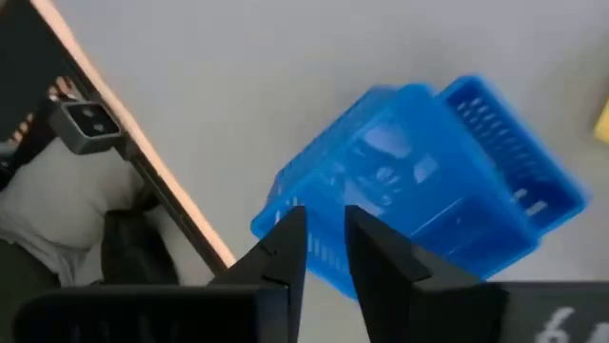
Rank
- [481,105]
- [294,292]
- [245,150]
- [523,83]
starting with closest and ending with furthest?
[294,292] → [481,105] → [523,83] → [245,150]

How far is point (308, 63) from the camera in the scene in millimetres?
285

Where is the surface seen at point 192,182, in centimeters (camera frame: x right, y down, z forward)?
(-12.1, 1.5, 34.0)

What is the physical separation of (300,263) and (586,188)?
28.5 cm

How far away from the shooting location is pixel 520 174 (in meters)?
0.229

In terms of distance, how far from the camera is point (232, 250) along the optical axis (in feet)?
1.118

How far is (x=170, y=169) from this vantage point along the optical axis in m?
0.345

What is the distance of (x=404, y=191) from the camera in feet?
0.799

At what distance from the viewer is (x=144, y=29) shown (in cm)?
32.3

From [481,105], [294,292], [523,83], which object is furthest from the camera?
[523,83]

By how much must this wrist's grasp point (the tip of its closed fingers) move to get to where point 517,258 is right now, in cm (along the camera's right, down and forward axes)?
(13.5, 4.2, 9.8)

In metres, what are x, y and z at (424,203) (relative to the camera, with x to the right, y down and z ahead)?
(0.100, 0.028, 0.253)

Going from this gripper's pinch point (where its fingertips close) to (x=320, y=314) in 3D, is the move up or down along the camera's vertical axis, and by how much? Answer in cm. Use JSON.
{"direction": "down", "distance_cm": 13.6}

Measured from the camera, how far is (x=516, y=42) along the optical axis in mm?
241

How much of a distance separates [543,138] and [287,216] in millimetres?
255

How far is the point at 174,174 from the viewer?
13.55 inches

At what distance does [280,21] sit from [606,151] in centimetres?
28.8

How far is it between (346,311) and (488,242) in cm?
15.8

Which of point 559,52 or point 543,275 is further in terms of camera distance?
point 543,275

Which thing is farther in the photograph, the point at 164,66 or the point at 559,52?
the point at 164,66

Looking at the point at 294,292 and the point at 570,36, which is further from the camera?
the point at 570,36

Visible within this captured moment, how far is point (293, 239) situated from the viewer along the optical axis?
7.8 cm

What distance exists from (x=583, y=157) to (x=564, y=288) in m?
0.283

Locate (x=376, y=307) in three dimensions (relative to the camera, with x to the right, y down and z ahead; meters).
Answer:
(0.018, 0.034, 0.076)

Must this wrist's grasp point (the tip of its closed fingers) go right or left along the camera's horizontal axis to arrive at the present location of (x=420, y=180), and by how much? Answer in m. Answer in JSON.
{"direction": "right", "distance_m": 0.081}

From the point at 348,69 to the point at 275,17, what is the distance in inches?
3.30

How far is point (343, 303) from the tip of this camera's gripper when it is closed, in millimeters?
242
